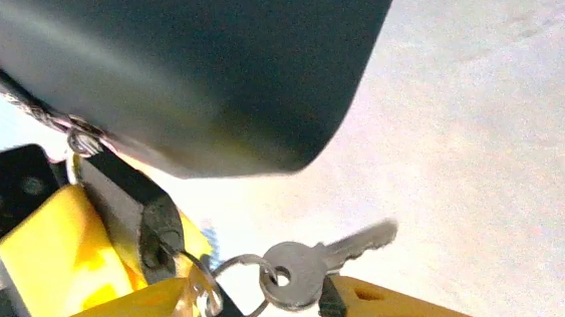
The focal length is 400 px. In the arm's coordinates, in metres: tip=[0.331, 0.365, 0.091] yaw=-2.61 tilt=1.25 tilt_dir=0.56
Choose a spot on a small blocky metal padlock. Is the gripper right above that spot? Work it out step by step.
Small blocky metal padlock: at (130, 202)
Going straight down, the gripper lands at: (292, 290)
Error right in the picture ~ -0.024 m
Error up in the picture ~ 0.018 m
Picture right, in the arm's axes = (cos(yaw), sin(yaw)) = (cos(-2.61), sin(-2.61)) = (-0.862, -0.507)
Picture up, in the arm's axes = (-sin(yaw), cos(yaw)) = (0.507, -0.862)
Move = error right * picture right + error up * picture up = -0.024 * (-0.862, -0.507) + 0.018 * (0.507, -0.862) = (0.030, -0.003) m
Target = tip + move = (0.331, 0.365) + (0.030, -0.003) = (0.361, 0.362) m
Distance to move = sqrt(0.030**2 + (-0.003)**2) = 0.030 m
Lined up (within 0.02 m)? 0.030 >= 0.02, so no
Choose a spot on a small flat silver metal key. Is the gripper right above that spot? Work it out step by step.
Small flat silver metal key: at (321, 262)
Going straight down, the gripper lands at: (292, 290)
Error right in the picture ~ -0.003 m
Error up in the picture ~ 0.003 m
Picture right, in the arm's axes = (cos(yaw), sin(yaw)) = (cos(-2.61), sin(-2.61)) = (-0.862, -0.507)
Picture up, in the arm's axes = (-sin(yaw), cos(yaw)) = (0.507, -0.862)
Move = error right * picture right + error up * picture up = -0.003 * (-0.862, -0.507) + 0.003 * (0.507, -0.862) = (0.004, -0.001) m
Target = tip + move = (0.331, 0.365) + (0.004, -0.001) = (0.335, 0.364) m
Distance to move = sqrt(0.004**2 + (-0.001)**2) = 0.004 m
Lined up (within 0.02 m)? 0.004 < 0.02, so yes
